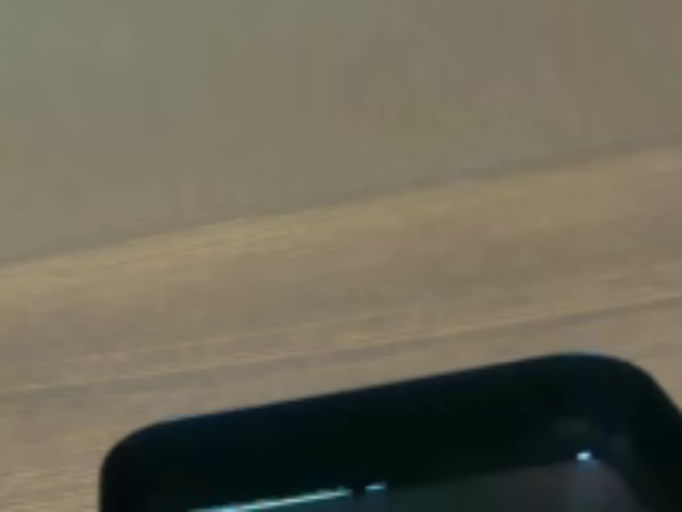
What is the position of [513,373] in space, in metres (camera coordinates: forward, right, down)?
(0.384, 0.057, 0.041)

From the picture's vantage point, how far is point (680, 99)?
65.0 cm

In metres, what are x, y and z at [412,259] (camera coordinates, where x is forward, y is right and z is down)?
(0.561, 0.033, 0.002)

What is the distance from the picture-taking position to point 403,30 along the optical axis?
0.605 m

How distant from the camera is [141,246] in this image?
2.019 feet

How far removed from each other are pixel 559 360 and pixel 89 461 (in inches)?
7.38

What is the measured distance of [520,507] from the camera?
37.8 centimetres

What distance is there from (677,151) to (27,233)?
0.374 meters

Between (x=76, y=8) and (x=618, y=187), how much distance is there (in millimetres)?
308

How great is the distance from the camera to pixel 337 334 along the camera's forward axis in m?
0.499

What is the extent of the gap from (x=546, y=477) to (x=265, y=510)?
98mm

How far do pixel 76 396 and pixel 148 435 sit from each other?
0.390 feet

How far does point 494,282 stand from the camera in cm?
53.0

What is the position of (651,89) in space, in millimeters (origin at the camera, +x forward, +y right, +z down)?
(645, 169, -94)

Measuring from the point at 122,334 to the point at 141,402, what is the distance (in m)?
0.069

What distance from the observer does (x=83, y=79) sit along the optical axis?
0.582 meters

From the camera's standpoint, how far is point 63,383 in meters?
0.486

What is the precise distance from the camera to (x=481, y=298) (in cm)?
51.8
